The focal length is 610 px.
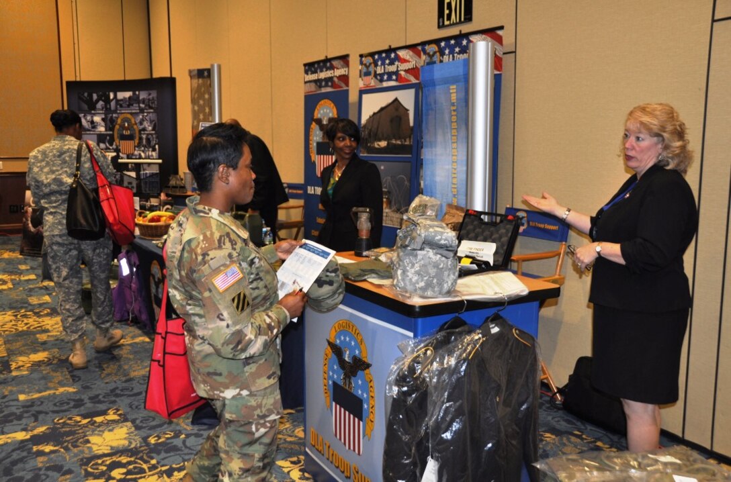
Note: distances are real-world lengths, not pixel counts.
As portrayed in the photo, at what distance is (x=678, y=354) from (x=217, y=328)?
1.71 m

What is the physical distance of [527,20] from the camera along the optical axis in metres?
3.73

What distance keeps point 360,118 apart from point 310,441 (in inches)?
116

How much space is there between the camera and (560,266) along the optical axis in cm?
355

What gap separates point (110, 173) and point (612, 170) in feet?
10.2

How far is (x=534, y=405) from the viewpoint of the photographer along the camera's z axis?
77.1 inches

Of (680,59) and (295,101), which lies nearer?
(680,59)

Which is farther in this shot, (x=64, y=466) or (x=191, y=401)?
(x=64, y=466)

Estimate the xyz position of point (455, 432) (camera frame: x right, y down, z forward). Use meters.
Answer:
(0.27, 0.57, 1.83)

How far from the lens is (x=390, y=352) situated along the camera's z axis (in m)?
2.06

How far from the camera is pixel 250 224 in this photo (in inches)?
131

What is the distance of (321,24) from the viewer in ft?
19.0

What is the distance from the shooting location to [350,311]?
228 centimetres

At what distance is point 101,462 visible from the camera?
2.84 meters

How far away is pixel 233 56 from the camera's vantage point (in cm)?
755

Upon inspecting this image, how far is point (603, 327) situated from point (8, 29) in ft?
35.1

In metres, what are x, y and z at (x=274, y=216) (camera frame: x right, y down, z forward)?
(-0.74, -0.20, 5.00)

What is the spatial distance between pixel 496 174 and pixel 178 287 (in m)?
2.64

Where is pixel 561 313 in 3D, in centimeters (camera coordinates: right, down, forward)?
(119, 44, 372)

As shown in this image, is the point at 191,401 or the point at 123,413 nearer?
the point at 191,401

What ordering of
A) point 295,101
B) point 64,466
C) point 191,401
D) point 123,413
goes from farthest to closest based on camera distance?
1. point 295,101
2. point 123,413
3. point 64,466
4. point 191,401

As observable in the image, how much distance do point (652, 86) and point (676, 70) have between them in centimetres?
14

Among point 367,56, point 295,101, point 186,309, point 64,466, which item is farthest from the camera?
point 295,101
